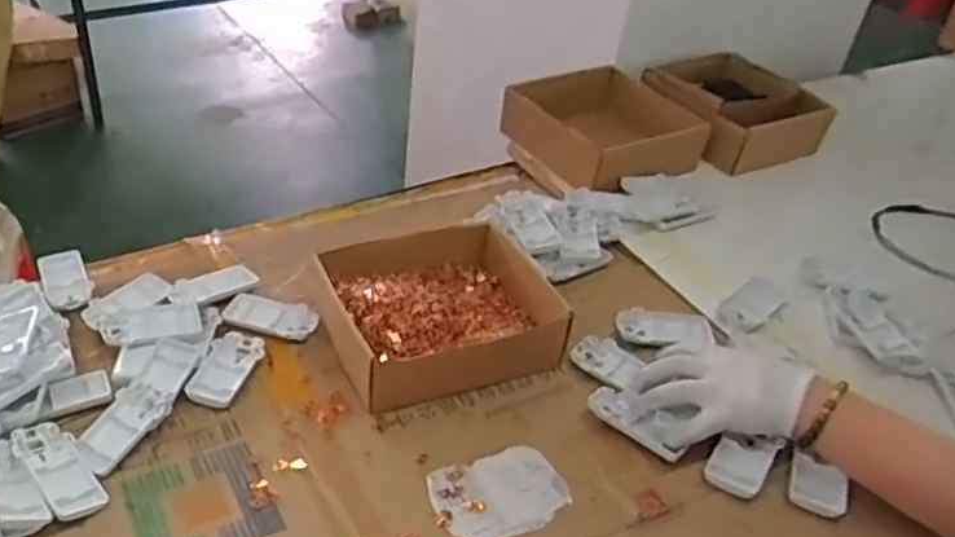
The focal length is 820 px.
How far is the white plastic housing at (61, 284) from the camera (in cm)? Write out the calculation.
Endpoints: (56, 253), (75, 310)
Physical size ~ 6.7 cm
Size in the image = sqrt((75 - 56)**2 + (310 - 253)**2) = 60 px
Distance from the camera = focal length * physical size / size in the image = 820 * 6.7 / 60 = 91.6 cm
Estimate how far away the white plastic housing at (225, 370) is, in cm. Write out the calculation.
Endpoints: (248, 334), (199, 404)
Physical size ~ 8.4 cm
Size in the image = sqrt((248 - 199)**2 + (404 - 334)**2) = 85 px
Distance from the camera = focal length * physical size / size in the image = 820 * 8.4 / 85 = 81.0 cm
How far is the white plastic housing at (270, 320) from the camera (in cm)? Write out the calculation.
Endpoints: (224, 308), (317, 327)
Physical size ~ 10.0 cm
Size in the image = sqrt((317 - 224)**2 + (327 - 308)**2) = 95 px
Distance from the camera = focal length * physical size / size in the image = 820 * 10.0 / 95 = 86.3 cm
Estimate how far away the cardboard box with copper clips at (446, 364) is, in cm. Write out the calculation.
Endpoints: (333, 345), (557, 289)
Physical size ~ 23.9 cm
Size in the image = sqrt((557 - 333)**2 + (345 - 289)**2) = 231 px
Distance from the camera = focal length * physical size / size in the image = 820 * 23.9 / 231 = 84.8 cm
